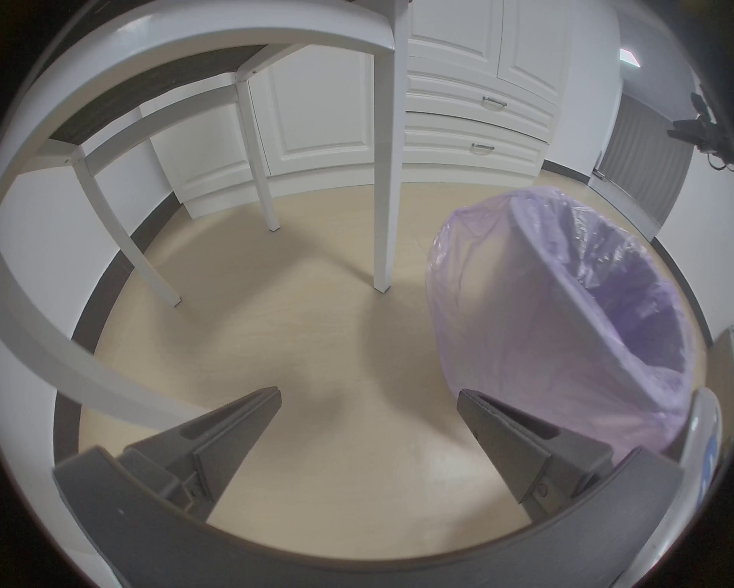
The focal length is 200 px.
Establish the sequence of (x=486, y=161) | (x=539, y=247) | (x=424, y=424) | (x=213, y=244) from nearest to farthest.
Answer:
(x=539, y=247), (x=424, y=424), (x=213, y=244), (x=486, y=161)

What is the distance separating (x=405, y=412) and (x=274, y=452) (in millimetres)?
190

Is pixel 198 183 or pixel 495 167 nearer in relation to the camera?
pixel 198 183

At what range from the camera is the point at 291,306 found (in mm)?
359

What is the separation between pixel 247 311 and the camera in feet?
1.16

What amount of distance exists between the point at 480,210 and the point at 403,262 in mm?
272

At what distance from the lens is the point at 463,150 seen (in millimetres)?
606

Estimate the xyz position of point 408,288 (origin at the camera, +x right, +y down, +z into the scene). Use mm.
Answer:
(81, -13, 381)

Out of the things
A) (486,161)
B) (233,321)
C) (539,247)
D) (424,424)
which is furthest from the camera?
(486,161)

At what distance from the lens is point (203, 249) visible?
48.7 cm

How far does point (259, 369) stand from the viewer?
28.4 cm

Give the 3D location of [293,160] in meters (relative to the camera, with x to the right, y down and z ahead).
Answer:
(-0.244, -0.451, 0.563)

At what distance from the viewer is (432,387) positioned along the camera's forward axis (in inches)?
10.44

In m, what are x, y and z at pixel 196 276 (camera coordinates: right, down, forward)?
(-0.444, -0.047, 0.419)

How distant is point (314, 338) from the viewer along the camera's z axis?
0.32m

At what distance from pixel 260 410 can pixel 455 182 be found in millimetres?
939

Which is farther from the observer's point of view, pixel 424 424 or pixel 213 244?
pixel 213 244

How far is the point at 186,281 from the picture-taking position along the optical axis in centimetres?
41.0

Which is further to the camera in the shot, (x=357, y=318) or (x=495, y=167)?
(x=495, y=167)

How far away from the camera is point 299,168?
0.59 m

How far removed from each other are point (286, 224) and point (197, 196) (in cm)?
43.1

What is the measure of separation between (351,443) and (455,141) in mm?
905

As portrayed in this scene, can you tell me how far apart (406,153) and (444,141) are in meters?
0.15
